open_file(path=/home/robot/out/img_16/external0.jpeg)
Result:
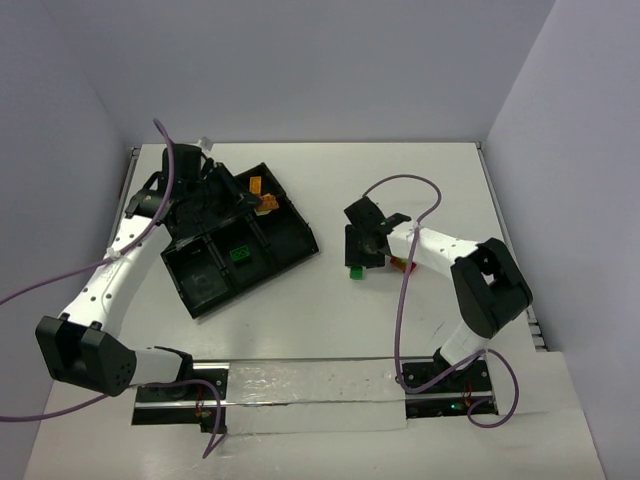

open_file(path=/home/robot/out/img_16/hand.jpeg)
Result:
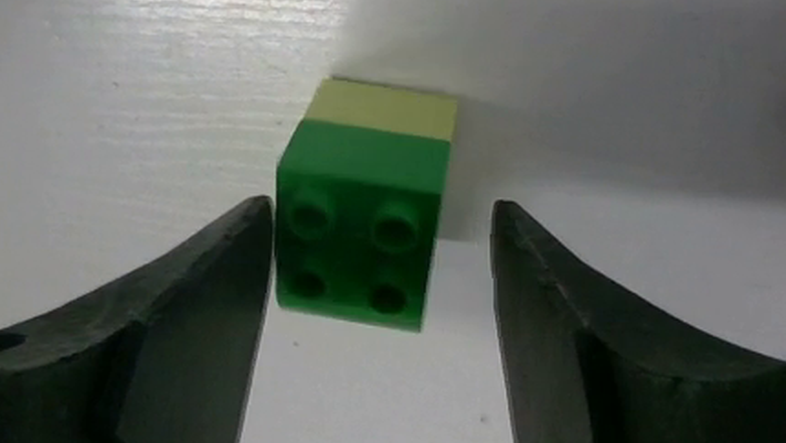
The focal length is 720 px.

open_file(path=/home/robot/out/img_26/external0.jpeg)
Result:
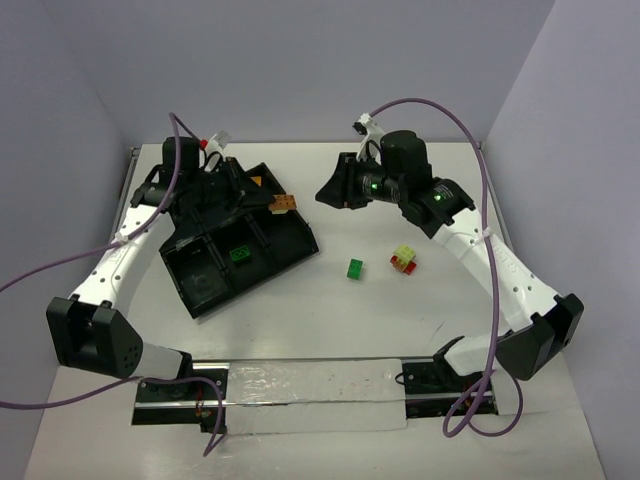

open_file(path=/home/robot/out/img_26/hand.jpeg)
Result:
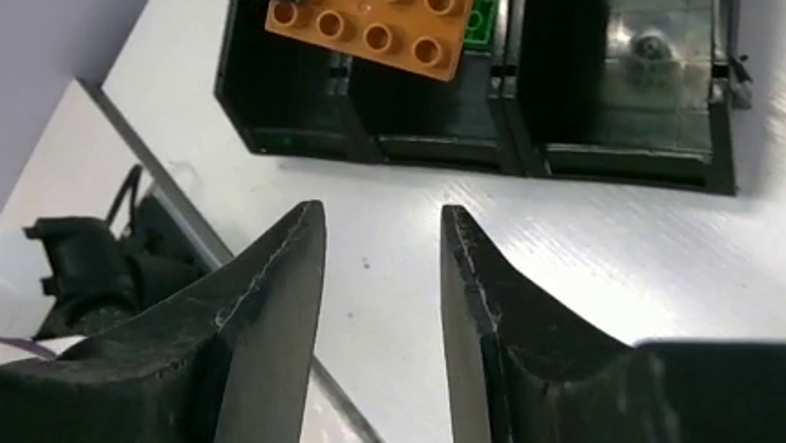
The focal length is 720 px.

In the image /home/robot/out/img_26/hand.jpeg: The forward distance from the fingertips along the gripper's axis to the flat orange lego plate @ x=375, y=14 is 4 in.
